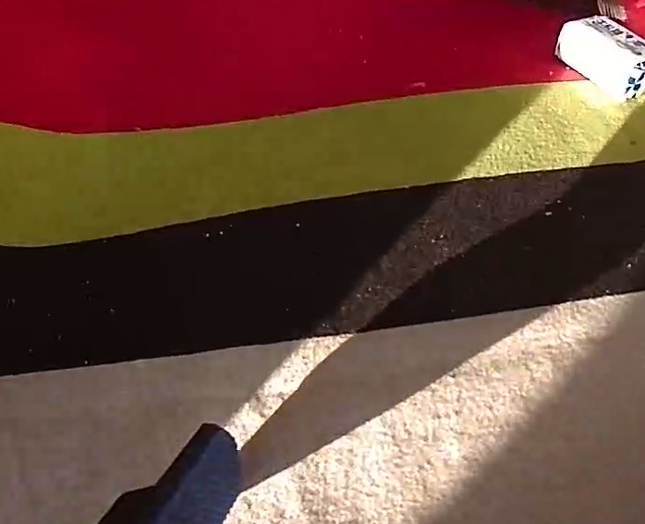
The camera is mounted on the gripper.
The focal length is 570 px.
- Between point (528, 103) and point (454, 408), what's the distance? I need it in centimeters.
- The distance separating point (528, 103) and point (454, 408) is roughly 10.5 centimeters.
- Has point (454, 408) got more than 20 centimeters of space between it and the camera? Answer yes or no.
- no
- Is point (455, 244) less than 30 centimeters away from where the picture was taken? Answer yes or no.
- yes
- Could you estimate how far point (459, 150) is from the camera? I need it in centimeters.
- Relative to the camera, point (459, 150) sits at a depth of 16.1 centimeters.
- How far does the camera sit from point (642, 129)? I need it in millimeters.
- From the lens, point (642, 129) is about 152 millimeters away.
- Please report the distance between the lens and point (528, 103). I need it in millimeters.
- The range from the camera to point (528, 103) is 168 millimeters.
